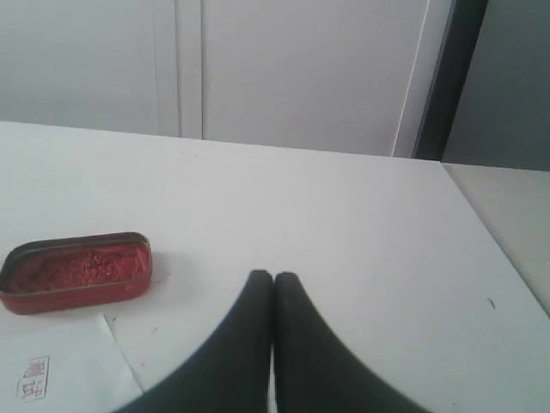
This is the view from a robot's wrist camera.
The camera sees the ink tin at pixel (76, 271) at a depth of 17 in.
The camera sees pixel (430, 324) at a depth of 16 in.
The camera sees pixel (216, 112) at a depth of 35 in.
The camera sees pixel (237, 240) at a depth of 20 in.
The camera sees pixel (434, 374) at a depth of 14 in.
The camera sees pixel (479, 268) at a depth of 19 in.
